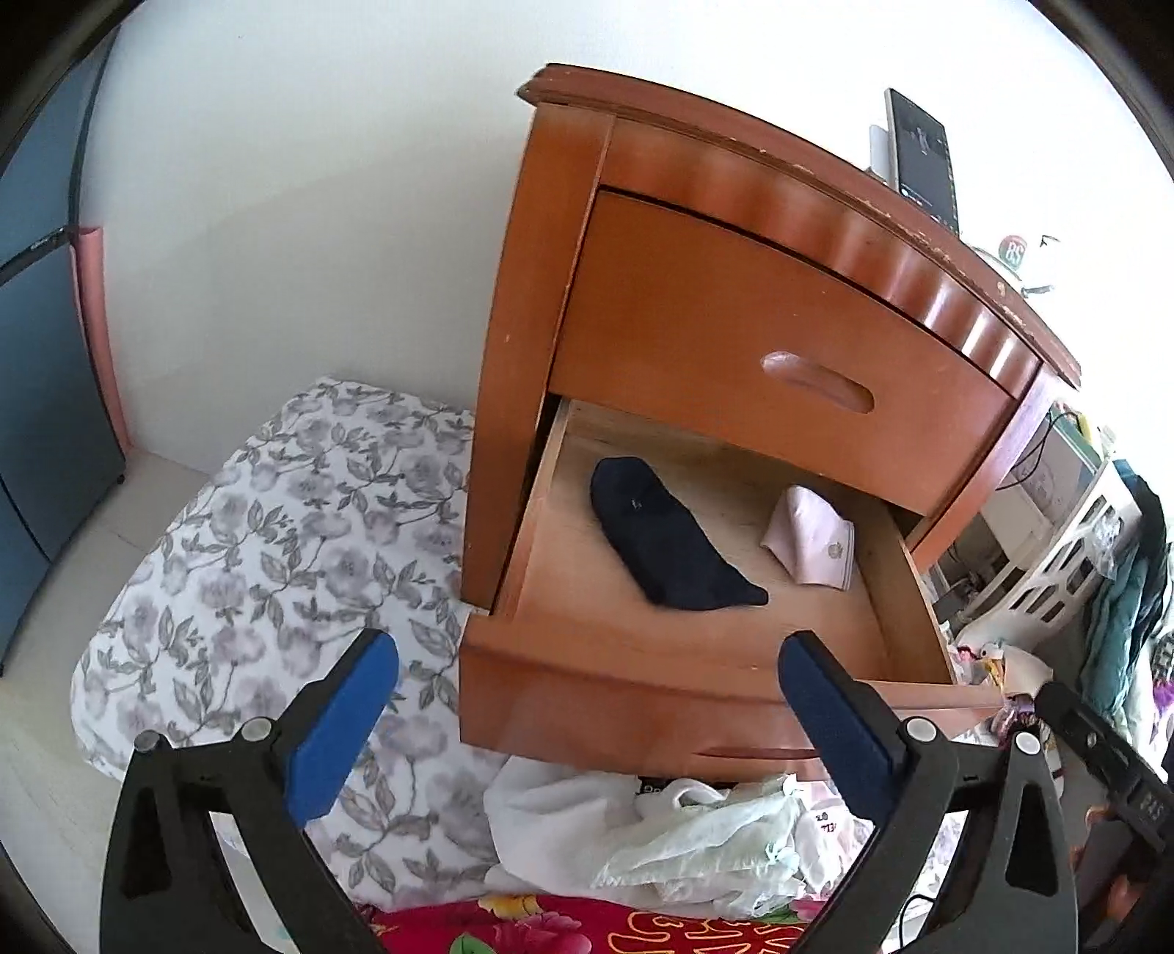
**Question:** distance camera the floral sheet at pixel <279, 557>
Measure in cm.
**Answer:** 44 cm

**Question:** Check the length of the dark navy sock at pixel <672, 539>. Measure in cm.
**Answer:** 15 cm

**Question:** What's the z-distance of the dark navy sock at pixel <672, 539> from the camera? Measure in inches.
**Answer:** 14 in

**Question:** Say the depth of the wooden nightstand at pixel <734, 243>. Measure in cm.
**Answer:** 23 cm

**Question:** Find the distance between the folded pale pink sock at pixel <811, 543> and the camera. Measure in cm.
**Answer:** 37 cm

